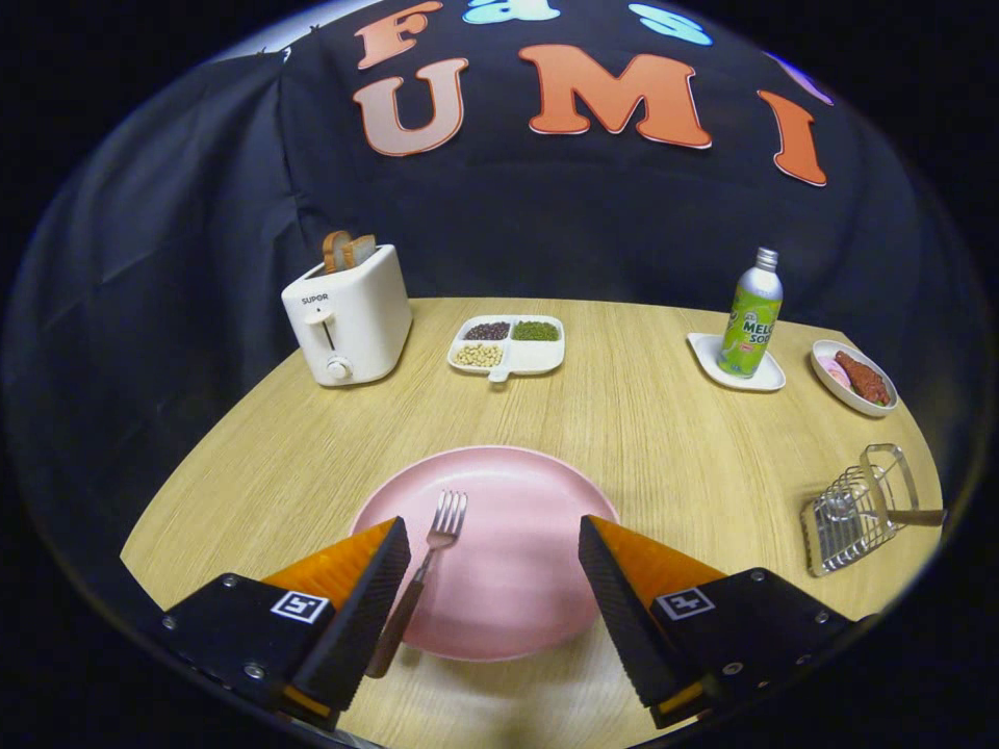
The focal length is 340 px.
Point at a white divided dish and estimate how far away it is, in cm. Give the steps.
Location: (509, 347)
Endpoints: (450, 349), (564, 349)
Size in pixels = 564 - 450 = 114 px
True size ≈ 16.1 cm
Distance = focal length · true size / size in pixels = 340 · 16.1 / 114 = 48.0 cm
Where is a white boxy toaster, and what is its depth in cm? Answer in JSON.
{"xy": [349, 317], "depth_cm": 38.0}
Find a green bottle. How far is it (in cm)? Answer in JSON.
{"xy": [751, 317], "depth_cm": 32.0}
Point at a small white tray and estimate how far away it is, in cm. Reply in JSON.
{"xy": [767, 379], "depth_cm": 36.7}
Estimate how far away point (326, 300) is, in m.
0.359
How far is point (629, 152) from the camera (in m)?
0.457
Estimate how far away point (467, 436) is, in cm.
35.5
